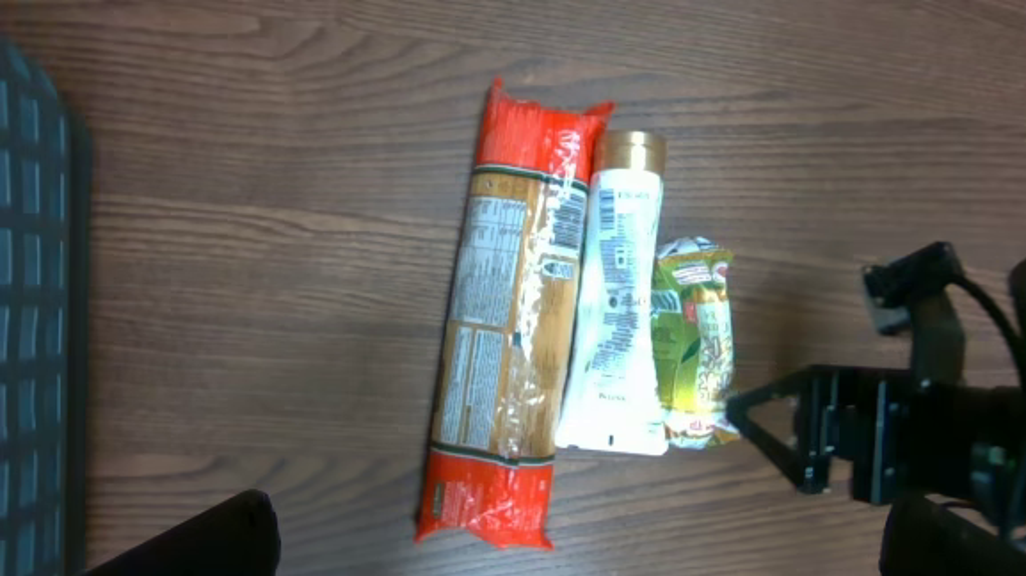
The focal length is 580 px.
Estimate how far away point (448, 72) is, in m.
0.39
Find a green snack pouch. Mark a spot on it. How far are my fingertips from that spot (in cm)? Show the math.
Where the fingertips would meet: pixel (564, 526), depth ≈ 9.5 cm
Green snack pouch: pixel (694, 345), depth ≈ 37.4 cm
Forward = object depth − fingertip depth = 37.4 − 9.5 = 27.9 cm
Right of the fingertips ≈ 8.1 cm
Down from the fingertips ≈ -1.8 cm
Straight-line distance = √(forward² + right² + down²) = √(27.9² + 8.1² + (-1.8)²) = 29.1 cm
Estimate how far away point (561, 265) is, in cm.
37.0
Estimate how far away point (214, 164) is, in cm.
36.5
